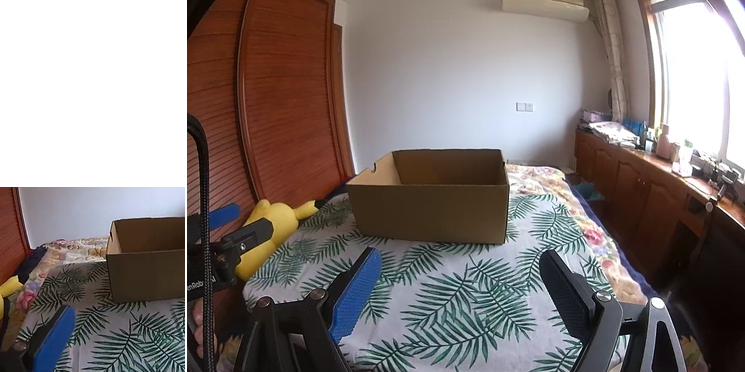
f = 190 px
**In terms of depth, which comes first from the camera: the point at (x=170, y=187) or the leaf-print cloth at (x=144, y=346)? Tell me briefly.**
The leaf-print cloth at (x=144, y=346) is closest.

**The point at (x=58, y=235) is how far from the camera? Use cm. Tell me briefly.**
229.1 cm from the camera.

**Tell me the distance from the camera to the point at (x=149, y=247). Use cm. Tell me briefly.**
The depth is 55.3 cm.

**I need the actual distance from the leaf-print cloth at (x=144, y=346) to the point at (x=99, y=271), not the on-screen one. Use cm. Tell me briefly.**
Estimated: 28.4 cm.

